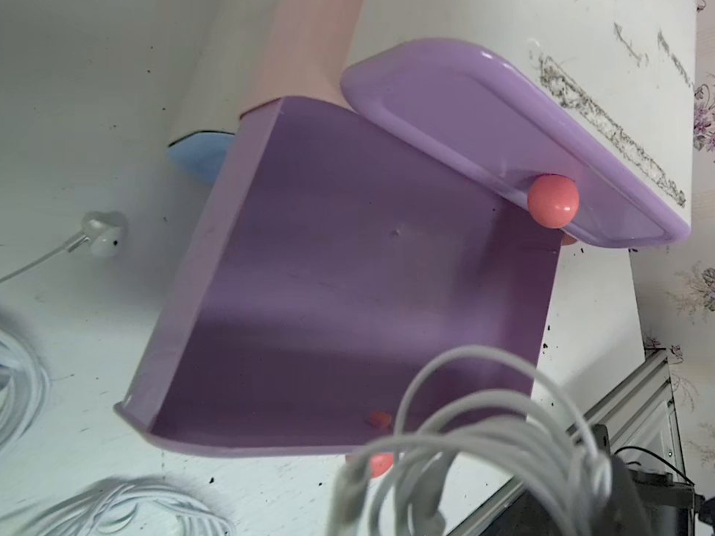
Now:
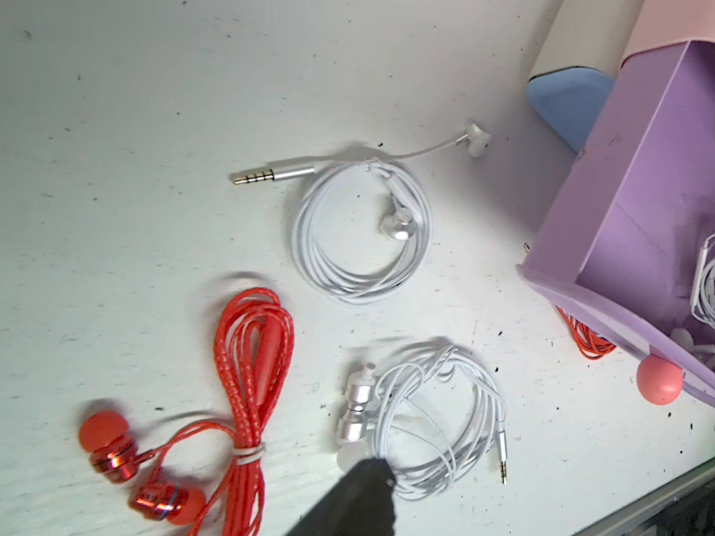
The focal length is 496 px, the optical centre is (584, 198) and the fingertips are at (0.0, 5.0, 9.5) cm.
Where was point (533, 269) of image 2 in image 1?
[127, 414]
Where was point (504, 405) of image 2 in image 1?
[226, 517]
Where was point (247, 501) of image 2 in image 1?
out of view
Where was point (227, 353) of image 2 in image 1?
out of view
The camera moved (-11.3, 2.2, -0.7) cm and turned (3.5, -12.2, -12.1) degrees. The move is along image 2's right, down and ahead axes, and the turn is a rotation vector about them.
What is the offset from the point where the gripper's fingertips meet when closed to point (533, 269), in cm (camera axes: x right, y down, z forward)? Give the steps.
Same point in image 1: (127, 414)
Lens distortion: small
Corrected for the turn = (127, 414) rotated by (-3.5, 12.2, 12.1) degrees = (254, 336)
Disparity in x = 254 - 533 = -279 px
Pixels from centre = 254 - 584 = -330 px
Depth = (focal length * move right - pixels from centre * move ahead) / disparity = (496 * (-11.3) - (-330) * (-0.7)) / (-279) = (-5604.8 - 231) / (-279) = -5835.8 / (-279) = 20.9 cm
Right of the camera: about -2.2 cm
Down from the camera: about 2.8 cm
From the fingertips = (right, down, depth) - fingertips = (-2.2, 2.8, 20.9) - (0.0, 5.0, 9.5) = (-2.2, -2.2, 11.4) cm
Between the fingers? no
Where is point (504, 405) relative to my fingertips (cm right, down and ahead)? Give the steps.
Same point in image 1: (226, 517)
Lens distortion: small
Corrected for the turn = (226, 517) rotated by (-3.5, 12.2, 12.1) degrees = (304, 451)
Disparity in x = 304 - 504 = -200 px
Pixels from centre = 304 - 584 = -280 px
Depth = (focal length * move right - pixels from centre * move ahead) / disparity = (496 * (-11.3) - (-280) * (-0.7)) / (-200) = (-5604.8 - 196) / (-200) = -5800.8 / (-200) = 29.0 cm
Right of the camera: about -4.7 cm
Down from the camera: about 11.3 cm
From the fingertips = (right, down, depth) - fingertips = (-4.7, 11.3, 29.0) - (0.0, 5.0, 9.5) = (-4.7, 6.3, 19.5) cm
Between the fingers? no
